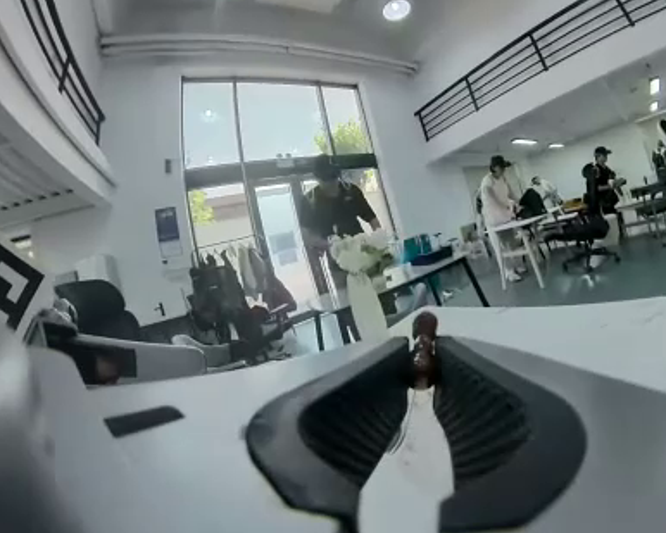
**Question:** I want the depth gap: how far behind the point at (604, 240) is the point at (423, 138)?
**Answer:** 3.1 meters

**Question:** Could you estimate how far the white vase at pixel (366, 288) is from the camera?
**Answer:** 0.6 meters

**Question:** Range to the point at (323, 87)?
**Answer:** 4.8 meters

